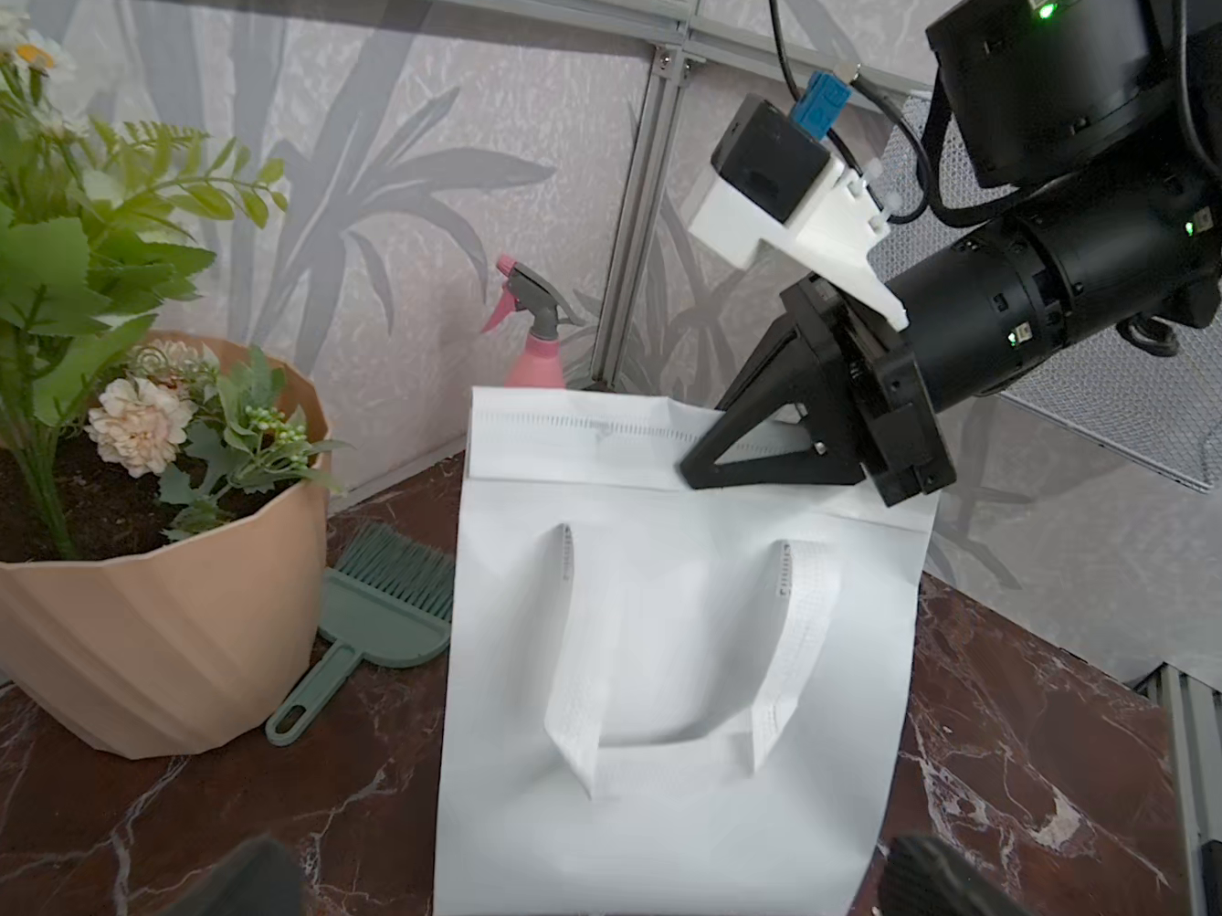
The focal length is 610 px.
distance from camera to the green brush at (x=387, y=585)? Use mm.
504 millimeters.

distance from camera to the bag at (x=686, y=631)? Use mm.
298 millimeters.

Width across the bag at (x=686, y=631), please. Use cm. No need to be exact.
Probably around 23 centimeters.

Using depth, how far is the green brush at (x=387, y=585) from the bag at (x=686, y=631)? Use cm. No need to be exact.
About 30 centimeters apart.

